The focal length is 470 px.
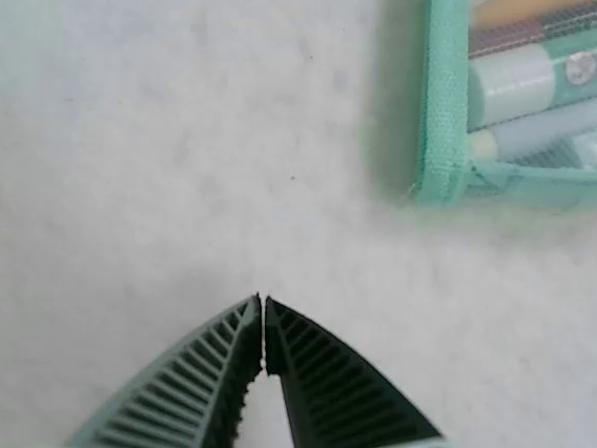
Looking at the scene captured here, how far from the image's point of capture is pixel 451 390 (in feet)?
0.492

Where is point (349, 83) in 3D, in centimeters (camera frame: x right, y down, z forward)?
(1.8, -5.1, 17.2)

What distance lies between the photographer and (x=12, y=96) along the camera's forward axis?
0.168 m

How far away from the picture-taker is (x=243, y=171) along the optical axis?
16.5 cm

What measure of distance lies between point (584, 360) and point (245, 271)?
11.1 cm

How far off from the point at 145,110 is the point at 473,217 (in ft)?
0.393

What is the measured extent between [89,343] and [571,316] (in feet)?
0.503

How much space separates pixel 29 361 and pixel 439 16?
0.579 ft

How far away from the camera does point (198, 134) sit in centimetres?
16.8

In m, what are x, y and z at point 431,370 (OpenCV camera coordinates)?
(0.042, 0.046, 0.151)

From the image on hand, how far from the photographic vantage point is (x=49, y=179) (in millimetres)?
161

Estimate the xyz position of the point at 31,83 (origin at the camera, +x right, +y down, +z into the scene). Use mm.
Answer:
(-97, -51, 171)

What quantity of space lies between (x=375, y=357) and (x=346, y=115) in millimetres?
83

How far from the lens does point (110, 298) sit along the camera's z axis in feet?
0.497

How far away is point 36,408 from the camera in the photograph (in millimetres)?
143

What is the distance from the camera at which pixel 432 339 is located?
153 mm

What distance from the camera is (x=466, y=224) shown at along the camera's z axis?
15.9 cm

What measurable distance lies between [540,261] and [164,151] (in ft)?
0.434
